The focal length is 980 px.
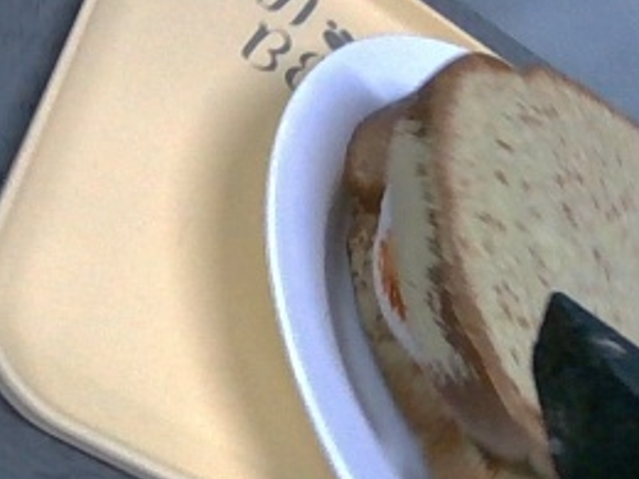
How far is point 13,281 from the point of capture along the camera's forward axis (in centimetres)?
23.1

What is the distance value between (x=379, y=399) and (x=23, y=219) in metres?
0.104

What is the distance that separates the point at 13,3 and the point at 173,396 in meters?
0.125

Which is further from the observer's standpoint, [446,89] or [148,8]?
[148,8]

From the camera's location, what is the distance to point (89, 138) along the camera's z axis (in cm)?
27.0

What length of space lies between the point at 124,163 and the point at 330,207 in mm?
61

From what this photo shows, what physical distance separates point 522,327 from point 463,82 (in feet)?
0.227

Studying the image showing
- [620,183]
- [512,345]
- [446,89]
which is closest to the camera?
[512,345]

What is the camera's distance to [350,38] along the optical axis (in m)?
0.377

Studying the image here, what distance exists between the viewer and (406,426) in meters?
0.269

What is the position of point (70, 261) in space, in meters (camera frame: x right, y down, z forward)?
(-0.064, 0.006, 0.246)

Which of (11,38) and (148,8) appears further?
(148,8)

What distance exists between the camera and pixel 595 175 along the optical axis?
0.290 m

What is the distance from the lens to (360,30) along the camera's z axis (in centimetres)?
38.3

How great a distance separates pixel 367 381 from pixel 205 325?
45 mm

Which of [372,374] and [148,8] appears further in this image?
[148,8]

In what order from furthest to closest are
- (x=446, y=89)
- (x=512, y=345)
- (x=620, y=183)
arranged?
(x=620, y=183) → (x=446, y=89) → (x=512, y=345)

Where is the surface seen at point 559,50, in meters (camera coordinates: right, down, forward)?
(0.108, -0.087, 0.469)

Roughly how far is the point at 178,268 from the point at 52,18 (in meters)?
0.087

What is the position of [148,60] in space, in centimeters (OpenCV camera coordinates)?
(-5.3, -5.6, 30.0)

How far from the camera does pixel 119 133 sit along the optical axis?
0.277 meters

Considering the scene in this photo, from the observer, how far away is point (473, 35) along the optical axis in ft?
1.439

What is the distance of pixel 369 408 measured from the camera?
263 mm
